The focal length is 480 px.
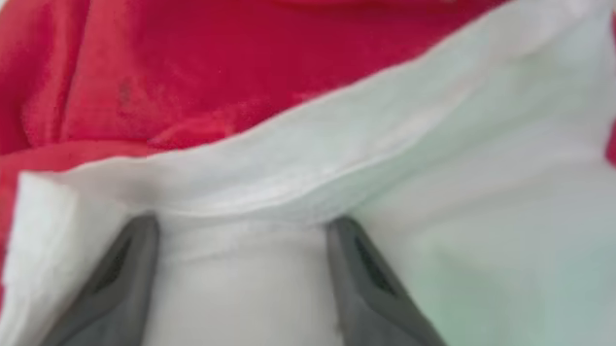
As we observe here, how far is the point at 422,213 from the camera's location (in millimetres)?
101

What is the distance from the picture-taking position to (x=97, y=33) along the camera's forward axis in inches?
3.62

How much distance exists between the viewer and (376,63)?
99 millimetres

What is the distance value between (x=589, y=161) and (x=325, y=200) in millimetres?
52

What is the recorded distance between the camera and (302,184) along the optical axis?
0.096 meters

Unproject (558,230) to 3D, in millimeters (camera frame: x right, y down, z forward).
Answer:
(47, 11, 97)

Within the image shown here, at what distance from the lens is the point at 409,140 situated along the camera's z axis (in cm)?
9.5

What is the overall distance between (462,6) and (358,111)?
0.093 feet

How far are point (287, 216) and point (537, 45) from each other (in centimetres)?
5.5

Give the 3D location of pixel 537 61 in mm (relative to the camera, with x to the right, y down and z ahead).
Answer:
(41, -20, 93)

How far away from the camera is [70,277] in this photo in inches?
2.99

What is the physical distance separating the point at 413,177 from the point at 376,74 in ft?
0.075

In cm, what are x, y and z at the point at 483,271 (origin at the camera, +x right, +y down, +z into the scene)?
(3.4, 2.0, 9.9)

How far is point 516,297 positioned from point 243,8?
0.079m

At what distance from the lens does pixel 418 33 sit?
0.099 metres

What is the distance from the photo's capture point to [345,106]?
9.2cm

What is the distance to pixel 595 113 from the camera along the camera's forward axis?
10.1 cm

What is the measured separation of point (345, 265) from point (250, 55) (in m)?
0.046
